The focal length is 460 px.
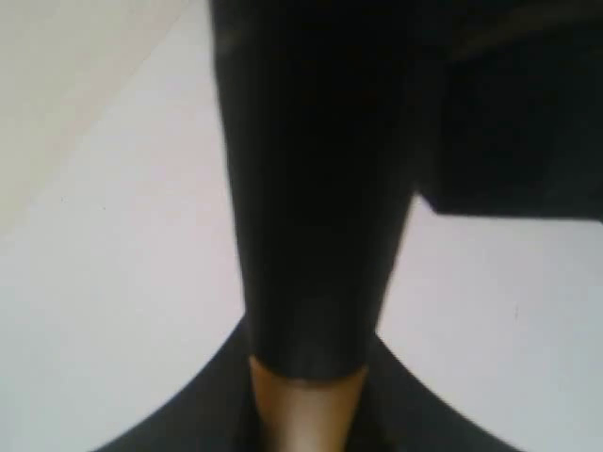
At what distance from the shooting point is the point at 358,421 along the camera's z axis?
75mm

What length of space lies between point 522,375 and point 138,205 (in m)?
0.440

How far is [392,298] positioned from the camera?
1.621 ft

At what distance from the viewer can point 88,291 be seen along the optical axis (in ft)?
1.686

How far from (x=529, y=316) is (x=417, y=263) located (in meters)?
0.121

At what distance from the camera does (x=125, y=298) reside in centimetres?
51.2

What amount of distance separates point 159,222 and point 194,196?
4.9cm

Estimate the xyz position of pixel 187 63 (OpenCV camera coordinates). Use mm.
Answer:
(-124, -156, 510)

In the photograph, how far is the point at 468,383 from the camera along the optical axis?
48.3 centimetres

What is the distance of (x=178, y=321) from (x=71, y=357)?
0.418 feet

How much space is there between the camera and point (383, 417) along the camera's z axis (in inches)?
2.74

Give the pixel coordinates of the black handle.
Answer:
(319, 188)

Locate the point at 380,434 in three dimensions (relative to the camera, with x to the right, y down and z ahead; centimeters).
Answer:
(1.1, 3.2, 6.6)

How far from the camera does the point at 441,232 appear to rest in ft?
1.611

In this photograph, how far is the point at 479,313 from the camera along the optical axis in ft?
1.583
